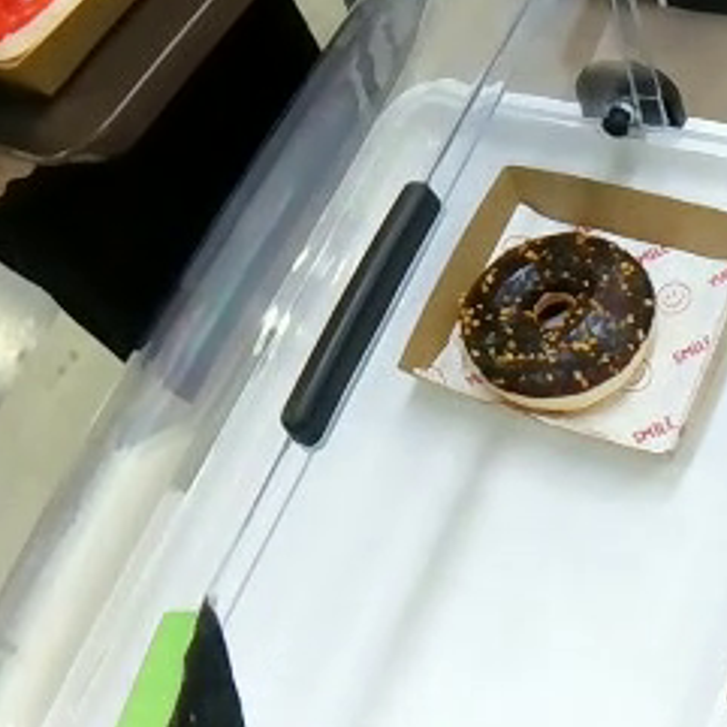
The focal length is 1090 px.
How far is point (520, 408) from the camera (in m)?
0.494
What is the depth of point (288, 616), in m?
0.490
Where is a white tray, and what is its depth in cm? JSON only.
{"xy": [490, 610], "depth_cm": 46.9}
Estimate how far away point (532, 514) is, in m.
0.490
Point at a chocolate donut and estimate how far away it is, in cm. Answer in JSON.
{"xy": [556, 321], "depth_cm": 51.3}
